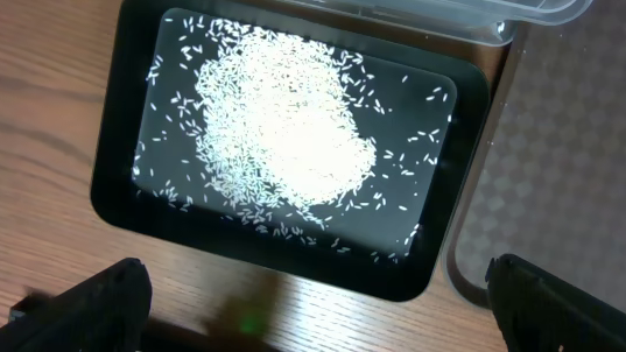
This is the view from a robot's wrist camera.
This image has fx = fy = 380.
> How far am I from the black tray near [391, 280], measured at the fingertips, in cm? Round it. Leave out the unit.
24
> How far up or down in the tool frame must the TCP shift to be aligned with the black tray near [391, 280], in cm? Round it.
17 down
